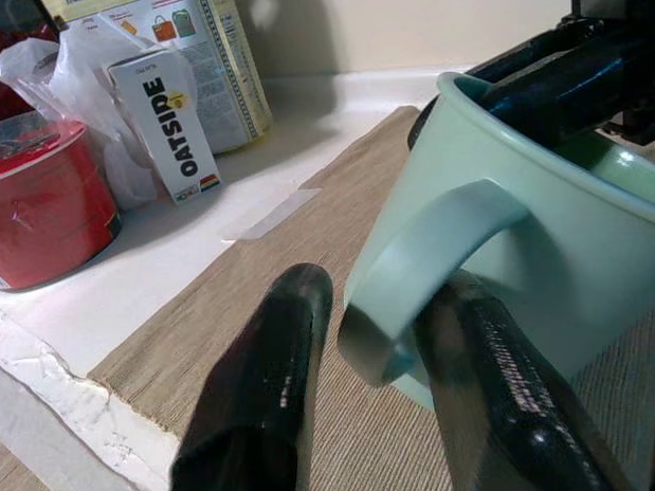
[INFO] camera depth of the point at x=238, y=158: 0.412 meters
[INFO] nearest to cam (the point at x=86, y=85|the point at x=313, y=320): The point at x=313, y=320
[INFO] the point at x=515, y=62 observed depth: 0.155 meters
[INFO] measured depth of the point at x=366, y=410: 0.163 meters
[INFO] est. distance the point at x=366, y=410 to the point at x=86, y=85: 0.276 meters
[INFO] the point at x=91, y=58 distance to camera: 0.286 meters
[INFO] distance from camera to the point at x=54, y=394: 0.218 meters
